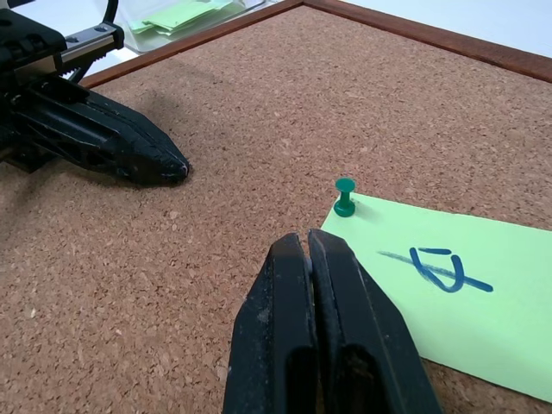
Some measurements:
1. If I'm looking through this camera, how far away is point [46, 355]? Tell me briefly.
In camera coordinates, point [46, 355] has a depth of 104 millimeters.
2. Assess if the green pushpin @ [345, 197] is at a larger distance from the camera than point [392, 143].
No.
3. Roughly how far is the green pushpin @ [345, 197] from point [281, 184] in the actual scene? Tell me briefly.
Point [281, 184] lies at a distance from the green pushpin @ [345, 197] of about 31 millimeters.
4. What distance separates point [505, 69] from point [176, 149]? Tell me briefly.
The direct distance between point [505, 69] and point [176, 149] works out to 169 millimeters.
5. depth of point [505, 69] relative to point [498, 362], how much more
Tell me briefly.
The distance from the camera to point [505, 69] exceeds that to point [498, 362] by 88 millimeters.
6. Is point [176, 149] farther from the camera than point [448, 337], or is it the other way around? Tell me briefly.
Between point [176, 149] and point [448, 337], the more distant from the lens is point [176, 149].
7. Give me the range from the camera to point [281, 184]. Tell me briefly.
Looking through the camera, point [281, 184] is about 140 millimeters away.
